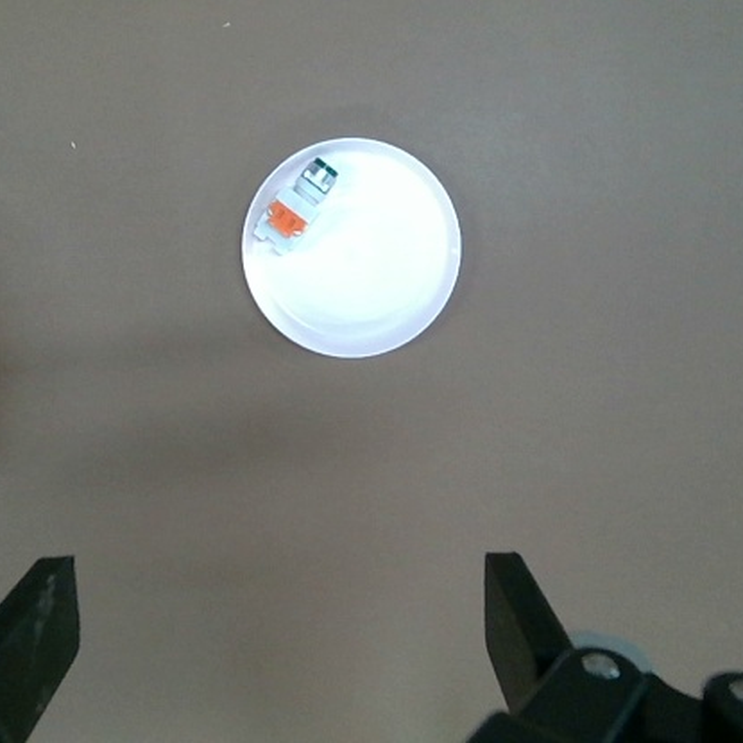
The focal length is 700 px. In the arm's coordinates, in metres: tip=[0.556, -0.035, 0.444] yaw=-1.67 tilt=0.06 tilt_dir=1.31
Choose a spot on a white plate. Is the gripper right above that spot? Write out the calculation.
White plate: pixel (364, 285)
Spot straight below the gripper: (337, 330)
Offset right in the image ≈ 0.023 m
Offset up in the image ≈ 0.038 m
Image right, in the arm's axes = (cos(yaw), sin(yaw)) = (cos(-1.67), sin(-1.67)) = (-0.099, -0.995)
Image up, in the arm's axes = (-sin(yaw), cos(yaw)) = (0.995, -0.099)
Move = offset right × image right + offset up × image up = 0.023 × (-0.099, -0.995) + 0.038 × (0.995, -0.099) = (0.036, -0.027) m
New position = tip + move = (0.556, -0.035) + (0.036, -0.027) = (0.592, -0.062) m
Length of the move = √(0.036² + (-0.027)²) = 0.045 m
Lined up (within 0.02 m)? 0.045 ≥ 0.02, so no
